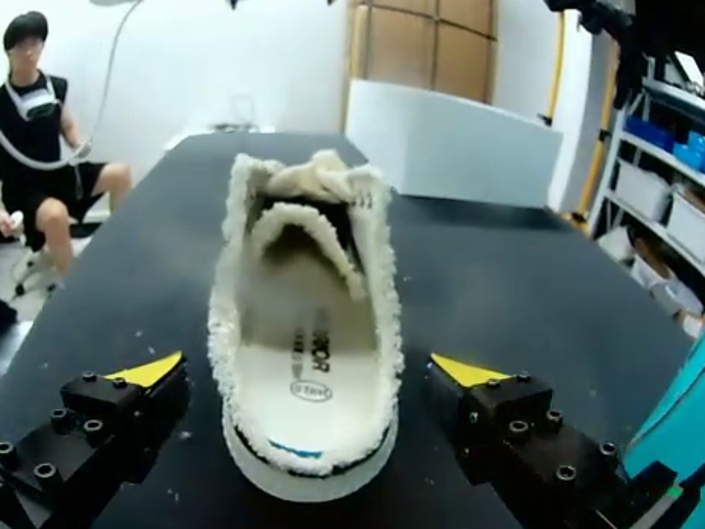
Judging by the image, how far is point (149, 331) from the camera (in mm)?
169

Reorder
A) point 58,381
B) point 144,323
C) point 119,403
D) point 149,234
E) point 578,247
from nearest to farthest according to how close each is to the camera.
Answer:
point 119,403, point 58,381, point 144,323, point 149,234, point 578,247

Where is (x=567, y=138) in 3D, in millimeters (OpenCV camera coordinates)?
(1476, -798, 1676)

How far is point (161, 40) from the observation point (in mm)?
1030

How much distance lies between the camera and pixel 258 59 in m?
1.226

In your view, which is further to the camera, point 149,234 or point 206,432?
point 149,234

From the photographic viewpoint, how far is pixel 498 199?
0.463m

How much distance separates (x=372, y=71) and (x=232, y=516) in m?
1.532

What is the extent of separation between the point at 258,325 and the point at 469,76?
67.26 inches

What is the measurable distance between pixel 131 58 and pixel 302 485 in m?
1.750

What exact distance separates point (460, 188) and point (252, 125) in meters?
1.280

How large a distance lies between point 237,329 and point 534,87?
1.919 metres

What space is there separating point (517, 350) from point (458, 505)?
0.124m

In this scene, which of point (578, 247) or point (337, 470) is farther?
point (578, 247)

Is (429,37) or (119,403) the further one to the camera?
(429,37)

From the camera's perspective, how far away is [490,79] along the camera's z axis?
4.630 ft

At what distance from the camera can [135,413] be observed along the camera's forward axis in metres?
0.060

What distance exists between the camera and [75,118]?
1.084 metres

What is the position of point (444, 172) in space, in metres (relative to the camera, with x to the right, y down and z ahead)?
(0.130, -0.125, 0.418)

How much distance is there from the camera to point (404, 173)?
411 mm

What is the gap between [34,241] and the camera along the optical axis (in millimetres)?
755

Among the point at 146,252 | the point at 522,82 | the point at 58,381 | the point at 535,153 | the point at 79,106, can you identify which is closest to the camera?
the point at 58,381

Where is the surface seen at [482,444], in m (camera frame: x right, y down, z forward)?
(0.035, 0.046, 0.069)
